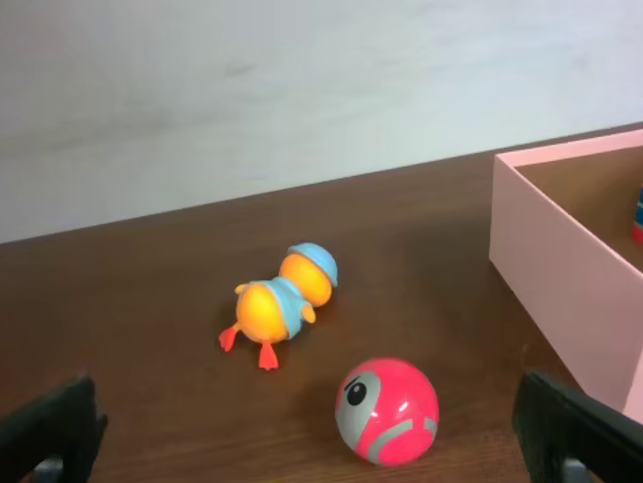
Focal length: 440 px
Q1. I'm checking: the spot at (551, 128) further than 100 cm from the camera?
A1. No.

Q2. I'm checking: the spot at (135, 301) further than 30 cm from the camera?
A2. Yes.

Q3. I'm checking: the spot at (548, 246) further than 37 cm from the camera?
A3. No.

